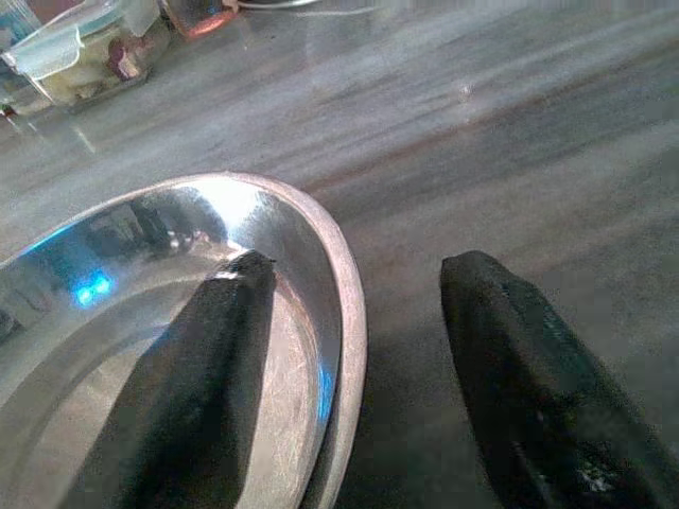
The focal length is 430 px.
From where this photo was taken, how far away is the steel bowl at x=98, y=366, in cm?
15.8

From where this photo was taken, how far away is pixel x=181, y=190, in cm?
15.4

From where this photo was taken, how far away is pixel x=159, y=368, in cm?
6.1

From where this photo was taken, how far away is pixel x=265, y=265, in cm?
9.8

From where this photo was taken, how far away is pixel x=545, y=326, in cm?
6.6

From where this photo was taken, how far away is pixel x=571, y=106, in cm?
15.3

